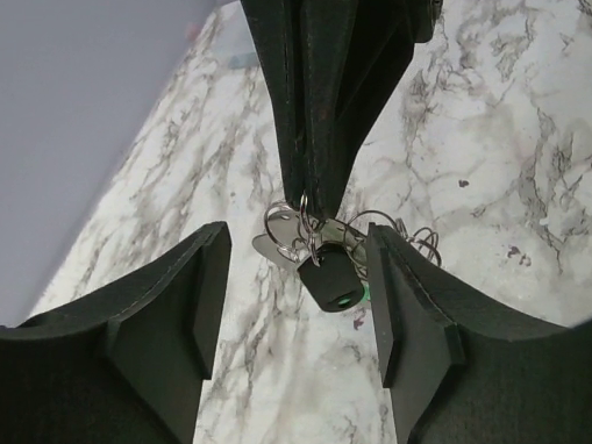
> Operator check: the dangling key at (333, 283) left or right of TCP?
right
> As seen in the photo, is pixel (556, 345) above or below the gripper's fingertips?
below
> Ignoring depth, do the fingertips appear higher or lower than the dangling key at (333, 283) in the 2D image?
higher
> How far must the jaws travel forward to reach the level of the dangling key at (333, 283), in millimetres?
7
